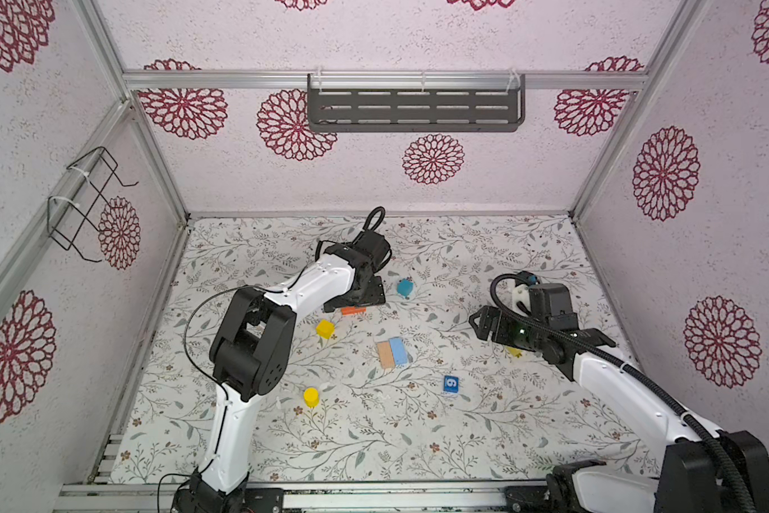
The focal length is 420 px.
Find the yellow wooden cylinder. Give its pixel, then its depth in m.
(311, 397), 0.868 m
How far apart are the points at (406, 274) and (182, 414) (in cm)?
61.2
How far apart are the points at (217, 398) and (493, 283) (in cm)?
49.4
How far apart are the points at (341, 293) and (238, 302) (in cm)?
20.2
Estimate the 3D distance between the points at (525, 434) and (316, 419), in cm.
42.8
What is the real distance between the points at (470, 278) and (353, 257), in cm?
47.7
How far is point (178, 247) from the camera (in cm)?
122.7
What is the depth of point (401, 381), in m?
0.919
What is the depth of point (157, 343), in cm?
97.6
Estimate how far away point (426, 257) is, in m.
1.143
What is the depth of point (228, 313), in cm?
57.1
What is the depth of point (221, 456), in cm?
61.7
